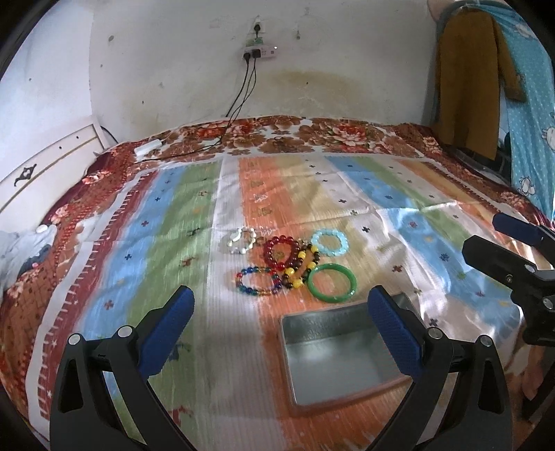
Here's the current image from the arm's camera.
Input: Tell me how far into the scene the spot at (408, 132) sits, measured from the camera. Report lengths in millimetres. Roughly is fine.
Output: 988 mm
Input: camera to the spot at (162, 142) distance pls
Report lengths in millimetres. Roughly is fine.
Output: 860 mm
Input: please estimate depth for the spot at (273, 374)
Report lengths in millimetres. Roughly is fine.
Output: 190 mm
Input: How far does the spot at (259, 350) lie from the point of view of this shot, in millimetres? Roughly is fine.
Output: 212 mm
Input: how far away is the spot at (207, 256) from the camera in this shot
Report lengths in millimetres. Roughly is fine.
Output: 338 mm
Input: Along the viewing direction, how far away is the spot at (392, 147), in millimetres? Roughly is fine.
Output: 924 mm
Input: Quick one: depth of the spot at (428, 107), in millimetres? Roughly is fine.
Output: 1026 mm
